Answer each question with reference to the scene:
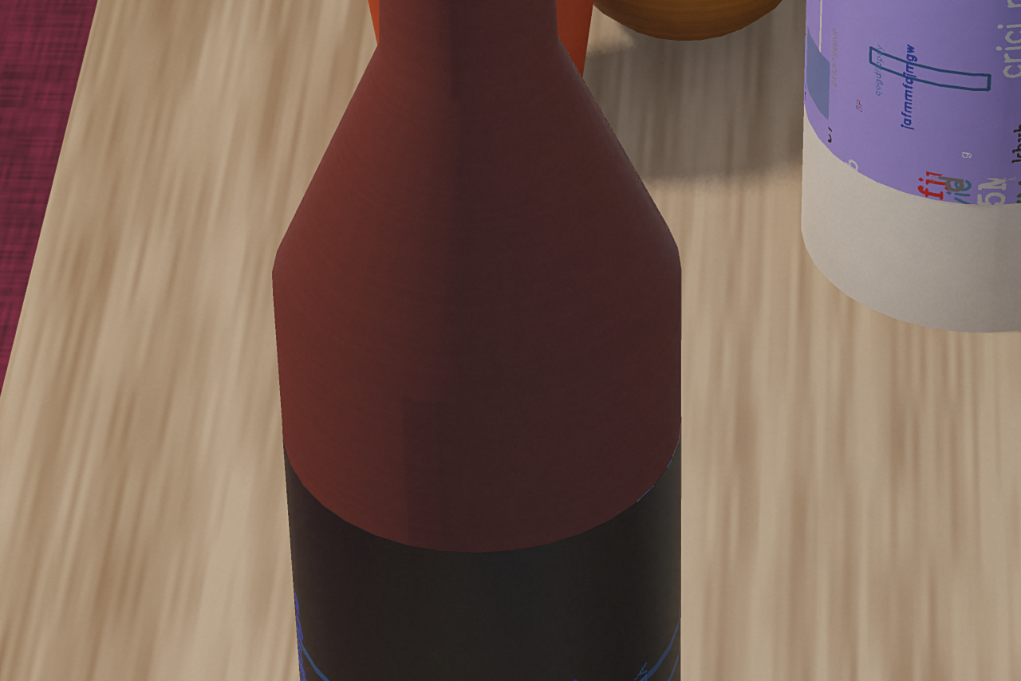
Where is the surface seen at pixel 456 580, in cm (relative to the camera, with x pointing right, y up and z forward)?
(-1.0, -4.4, 81.5)

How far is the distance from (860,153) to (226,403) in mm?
167

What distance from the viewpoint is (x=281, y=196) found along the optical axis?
3.754ft

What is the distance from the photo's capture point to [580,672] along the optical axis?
0.836 metres

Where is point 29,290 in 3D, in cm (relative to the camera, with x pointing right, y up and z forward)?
(-12.2, 1.3, 111.7)

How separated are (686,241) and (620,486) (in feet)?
1.041

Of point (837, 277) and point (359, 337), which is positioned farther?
point (837, 277)

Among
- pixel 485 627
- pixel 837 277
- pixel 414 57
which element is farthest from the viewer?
pixel 837 277

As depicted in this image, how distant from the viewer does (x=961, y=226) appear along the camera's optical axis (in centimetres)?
107.4

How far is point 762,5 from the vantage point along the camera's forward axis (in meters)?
1.171

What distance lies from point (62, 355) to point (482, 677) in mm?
292

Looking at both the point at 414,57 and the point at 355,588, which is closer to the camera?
the point at 414,57

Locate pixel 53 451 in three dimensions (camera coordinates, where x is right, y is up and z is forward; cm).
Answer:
(-11.1, -2.7, 106.7)

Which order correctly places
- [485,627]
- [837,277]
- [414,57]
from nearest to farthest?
[414,57] → [485,627] → [837,277]

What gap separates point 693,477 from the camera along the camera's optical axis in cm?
105.4

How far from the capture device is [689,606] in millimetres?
1019

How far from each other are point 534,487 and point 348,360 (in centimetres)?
4.2

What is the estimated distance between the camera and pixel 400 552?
81.4cm

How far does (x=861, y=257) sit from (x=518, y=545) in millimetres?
304

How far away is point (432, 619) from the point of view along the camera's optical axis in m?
0.823

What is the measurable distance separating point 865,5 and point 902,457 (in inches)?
4.27

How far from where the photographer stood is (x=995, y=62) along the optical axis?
3.421ft

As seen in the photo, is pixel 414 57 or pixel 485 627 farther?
pixel 485 627
